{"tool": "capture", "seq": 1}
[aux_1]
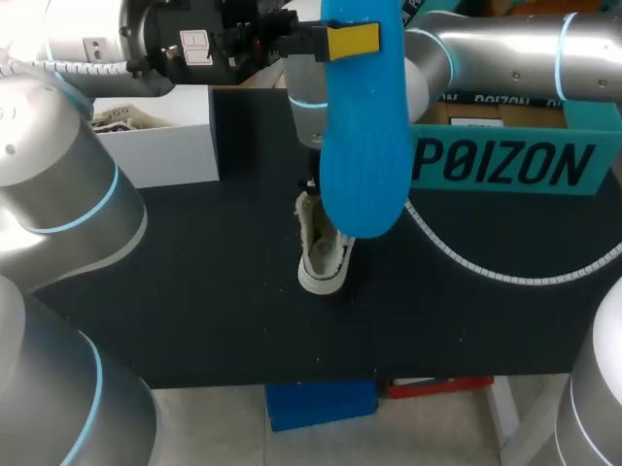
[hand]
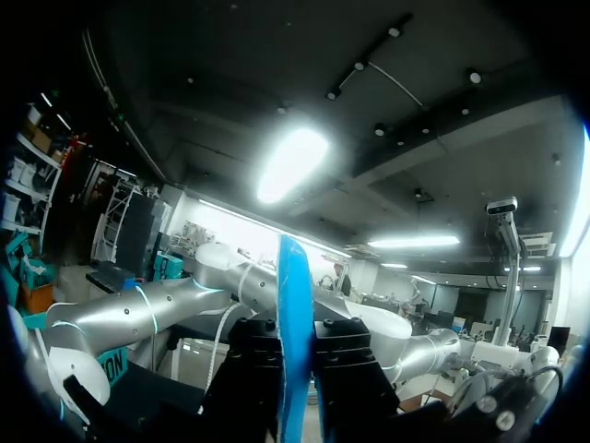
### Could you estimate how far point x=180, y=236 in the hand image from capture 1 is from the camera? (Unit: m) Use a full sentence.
The distance from the camera to point x=180, y=236 in the hand image from capture 1 is 4.75 meters.

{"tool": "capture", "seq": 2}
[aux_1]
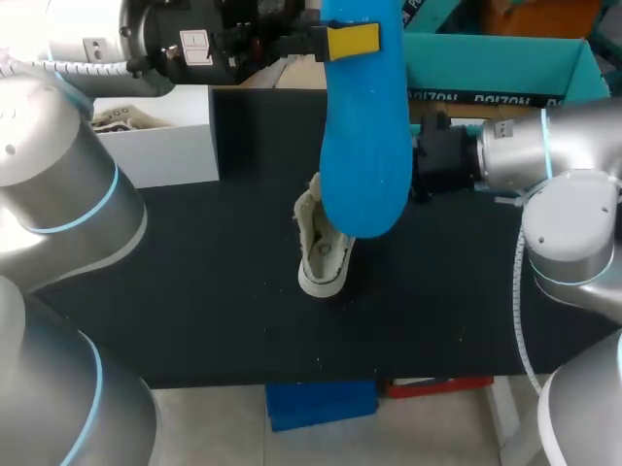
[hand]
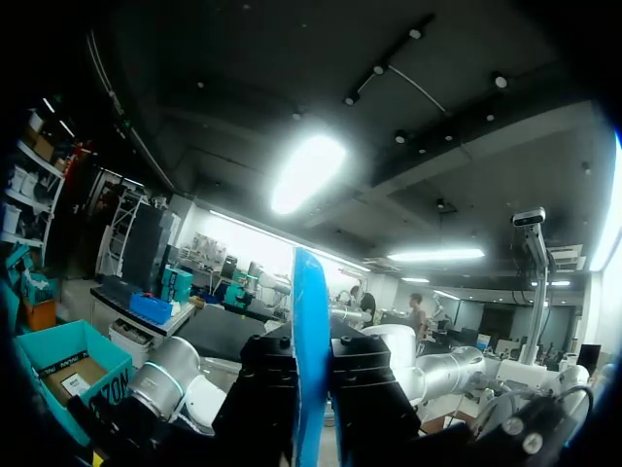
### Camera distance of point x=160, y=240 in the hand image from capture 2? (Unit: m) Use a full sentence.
The distance between the lens and point x=160, y=240 in the hand image from capture 2 is 1.30 meters.

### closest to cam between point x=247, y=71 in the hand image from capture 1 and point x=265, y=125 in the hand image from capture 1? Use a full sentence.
Of point x=265, y=125 in the hand image from capture 1 and point x=247, y=71 in the hand image from capture 1, the one nearer the lens is point x=247, y=71 in the hand image from capture 1.

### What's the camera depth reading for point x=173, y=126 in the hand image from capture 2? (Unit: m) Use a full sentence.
The scene depth at point x=173, y=126 in the hand image from capture 2 is 2.49 meters.

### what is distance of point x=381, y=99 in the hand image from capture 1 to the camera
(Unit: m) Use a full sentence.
The distance between the camera and point x=381, y=99 in the hand image from capture 1 comes out to 1.43 meters.

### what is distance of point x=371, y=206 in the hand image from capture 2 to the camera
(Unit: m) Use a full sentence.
The estimated depth of point x=371, y=206 in the hand image from capture 2 from the camera is 3.52 meters.

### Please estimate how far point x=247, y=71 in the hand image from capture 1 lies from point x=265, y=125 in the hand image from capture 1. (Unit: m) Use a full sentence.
As the crow flies, point x=247, y=71 in the hand image from capture 1 to point x=265, y=125 in the hand image from capture 1 is 0.85 meters.

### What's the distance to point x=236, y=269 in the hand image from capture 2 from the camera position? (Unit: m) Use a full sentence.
Point x=236, y=269 in the hand image from capture 2 sits 5.02 meters from the camera.

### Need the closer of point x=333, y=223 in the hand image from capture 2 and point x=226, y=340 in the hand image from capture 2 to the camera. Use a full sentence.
Of point x=333, y=223 in the hand image from capture 2 and point x=226, y=340 in the hand image from capture 2, the camera is closer to point x=226, y=340 in the hand image from capture 2.

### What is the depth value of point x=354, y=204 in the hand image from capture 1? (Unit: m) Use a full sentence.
Point x=354, y=204 in the hand image from capture 1 appears at a camera distance of 3.81 meters.

